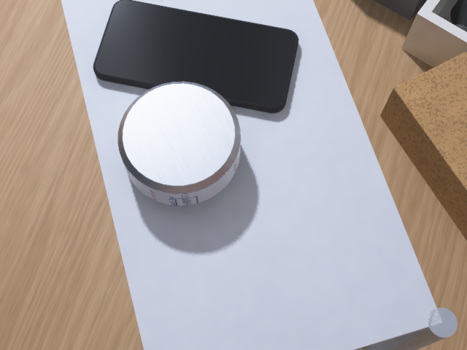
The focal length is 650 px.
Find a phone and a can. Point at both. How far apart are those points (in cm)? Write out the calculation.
Phone: at (198, 53), depth ≈ 50.0 cm
Can: at (179, 143), depth ≈ 44.4 cm
Offset in the image plane ≈ 7.2 cm
Depth offset = 50.0 - 44.4 = 5.6 cm
Straight-line distance = sqrt(offset in the image plane^2 + depth offset^2) = sqrt(7.2^2 + 5.6^2) = 9.1 cm
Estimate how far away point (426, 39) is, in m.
0.786
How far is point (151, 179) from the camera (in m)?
0.434
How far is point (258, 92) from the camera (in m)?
0.489
